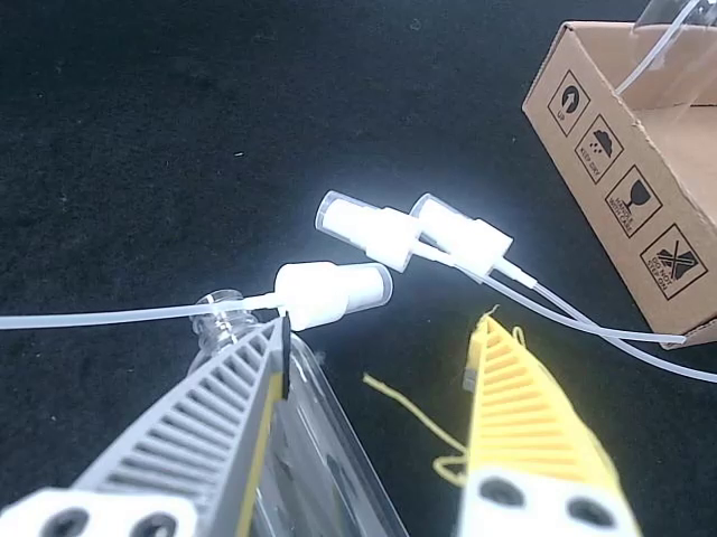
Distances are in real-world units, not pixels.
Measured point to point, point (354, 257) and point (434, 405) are 0.067 meters apart.
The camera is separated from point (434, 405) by 0.187 meters.
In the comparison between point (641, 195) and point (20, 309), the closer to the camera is point (20, 309).
